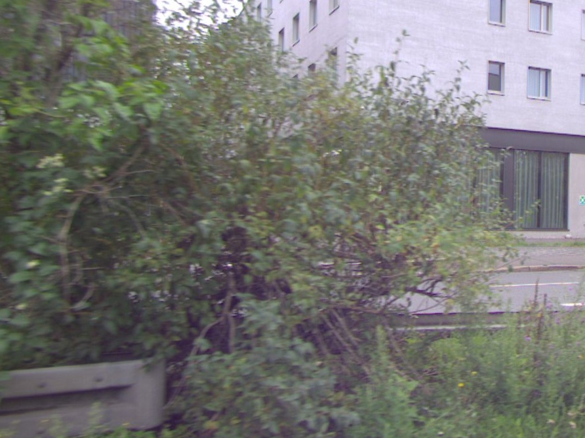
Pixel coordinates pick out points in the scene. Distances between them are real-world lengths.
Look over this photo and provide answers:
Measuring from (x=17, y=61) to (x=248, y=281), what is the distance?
1544 millimetres

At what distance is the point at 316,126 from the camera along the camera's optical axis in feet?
11.3

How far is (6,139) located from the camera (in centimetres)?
349

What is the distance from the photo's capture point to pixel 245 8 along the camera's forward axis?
4.00 meters

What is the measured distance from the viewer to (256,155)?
11.9 feet

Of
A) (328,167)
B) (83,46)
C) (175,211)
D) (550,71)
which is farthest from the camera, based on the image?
(550,71)

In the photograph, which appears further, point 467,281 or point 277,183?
point 277,183

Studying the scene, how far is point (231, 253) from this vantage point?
141 inches

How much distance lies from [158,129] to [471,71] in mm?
27281

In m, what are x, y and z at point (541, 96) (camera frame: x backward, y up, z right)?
(-29.27, 5.67, 11.85)

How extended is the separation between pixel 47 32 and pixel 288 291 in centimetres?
177

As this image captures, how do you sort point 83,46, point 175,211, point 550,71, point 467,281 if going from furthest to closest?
point 550,71 > point 175,211 > point 83,46 > point 467,281

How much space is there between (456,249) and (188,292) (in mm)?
1322

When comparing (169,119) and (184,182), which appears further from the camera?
(184,182)

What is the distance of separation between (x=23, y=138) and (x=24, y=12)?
2.12 ft

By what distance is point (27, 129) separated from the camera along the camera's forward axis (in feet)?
11.1

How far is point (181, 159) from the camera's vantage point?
10.8ft

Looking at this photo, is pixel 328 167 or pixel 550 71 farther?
pixel 550 71

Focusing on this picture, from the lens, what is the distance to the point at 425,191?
4.12 meters

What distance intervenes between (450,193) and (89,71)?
7.28ft

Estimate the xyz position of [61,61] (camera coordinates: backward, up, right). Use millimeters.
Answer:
(-3772, 816, -1204)

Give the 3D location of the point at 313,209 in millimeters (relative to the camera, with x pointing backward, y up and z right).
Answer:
(-3073, 45, 106)

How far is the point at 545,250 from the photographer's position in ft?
65.4
